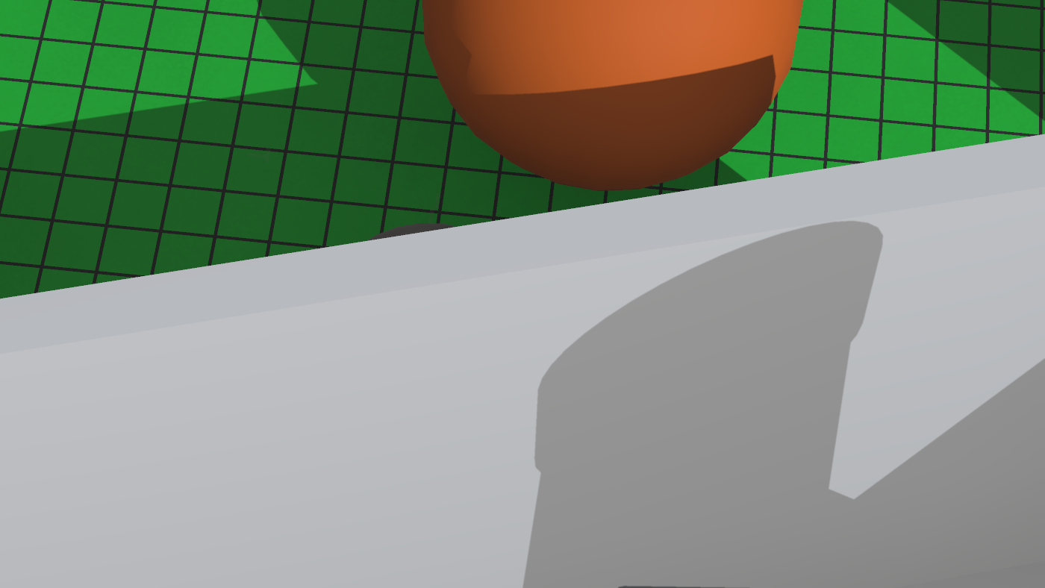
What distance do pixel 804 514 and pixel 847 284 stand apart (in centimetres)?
6.7

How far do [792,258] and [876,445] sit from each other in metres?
0.06

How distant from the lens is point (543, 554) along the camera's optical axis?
0.40 metres

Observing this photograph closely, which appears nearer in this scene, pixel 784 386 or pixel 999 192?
pixel 999 192

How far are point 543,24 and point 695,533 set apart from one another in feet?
0.28

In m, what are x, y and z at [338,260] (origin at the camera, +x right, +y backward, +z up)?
(-0.022, -0.328, 0.004)

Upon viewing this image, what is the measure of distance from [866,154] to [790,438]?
0.369 feet

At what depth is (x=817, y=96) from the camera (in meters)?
0.49

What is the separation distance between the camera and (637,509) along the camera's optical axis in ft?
1.28

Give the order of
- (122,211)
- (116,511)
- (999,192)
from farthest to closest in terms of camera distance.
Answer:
(122,211) > (116,511) > (999,192)

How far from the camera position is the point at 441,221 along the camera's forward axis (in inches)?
18.61

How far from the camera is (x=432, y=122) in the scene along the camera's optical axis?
483 mm

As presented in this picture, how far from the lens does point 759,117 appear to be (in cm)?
45.7

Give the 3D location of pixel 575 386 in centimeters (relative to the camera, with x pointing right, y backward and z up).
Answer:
(0.7, -35.5, -1.2)

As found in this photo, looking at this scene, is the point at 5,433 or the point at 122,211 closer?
the point at 5,433

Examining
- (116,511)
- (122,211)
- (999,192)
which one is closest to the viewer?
(999,192)

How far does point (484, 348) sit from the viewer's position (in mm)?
342

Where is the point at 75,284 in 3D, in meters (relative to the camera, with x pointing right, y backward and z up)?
(-0.077, -0.465, 0.002)

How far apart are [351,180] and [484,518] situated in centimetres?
10.9

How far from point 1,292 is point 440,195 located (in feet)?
0.25

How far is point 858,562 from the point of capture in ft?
1.39

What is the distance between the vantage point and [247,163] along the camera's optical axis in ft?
1.57

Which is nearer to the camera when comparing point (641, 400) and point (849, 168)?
point (849, 168)
